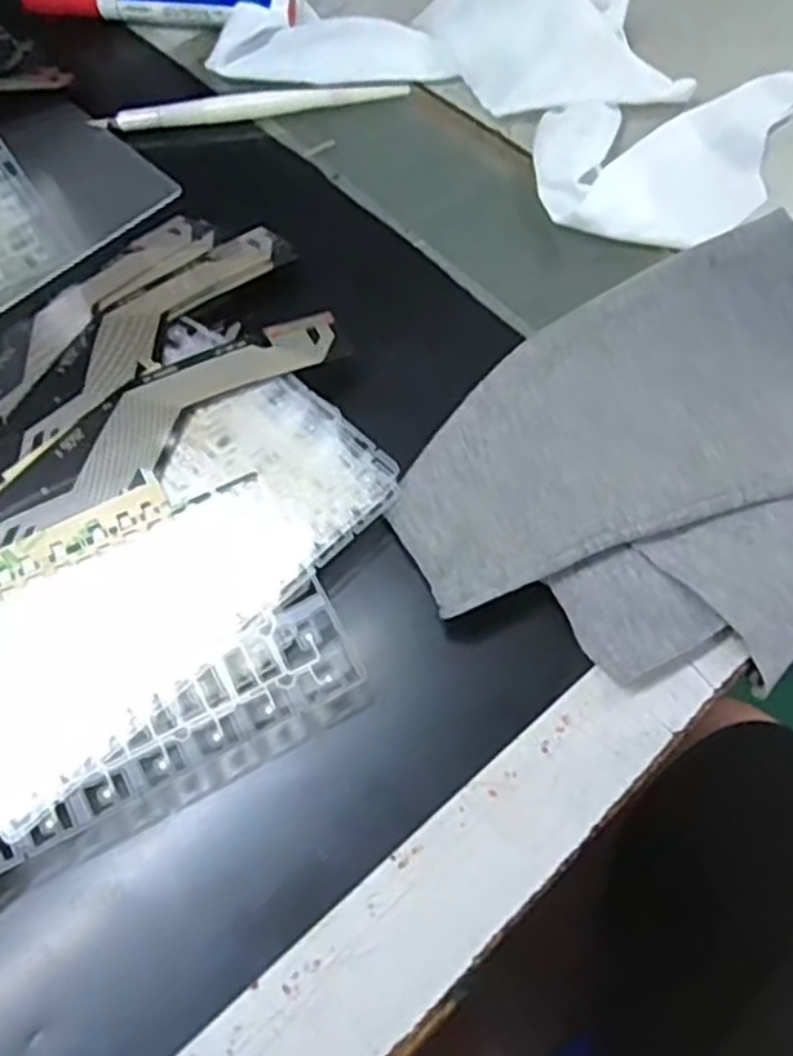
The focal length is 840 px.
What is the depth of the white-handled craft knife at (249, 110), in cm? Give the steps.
Edge pixels: (90, 126), (408, 85)
Actual span parallel to the image plane ≈ 14.6 cm
Span in the image = √((408 - 90)² + (126 - 85)²) = 321 px
Depth = focal length × actual span / span in the image = 840 × 14.6 / 321 = 38.2 cm
